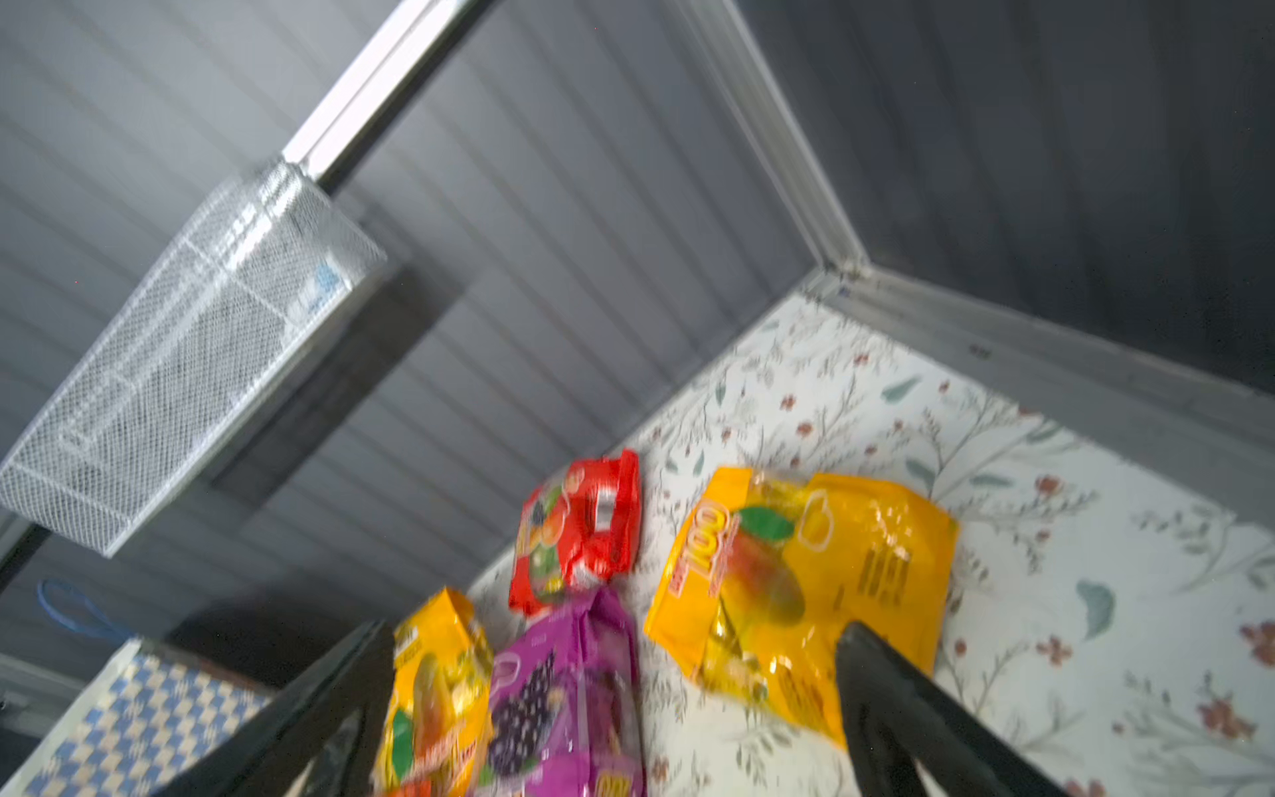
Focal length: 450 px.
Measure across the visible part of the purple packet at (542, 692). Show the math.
Actual span: about 11.5 cm
Opposite edges: (491, 692), (634, 692)
Apparent span = 634 - 491 = 143 px
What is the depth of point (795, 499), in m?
0.293
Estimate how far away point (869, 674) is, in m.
0.080
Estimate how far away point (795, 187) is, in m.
0.531
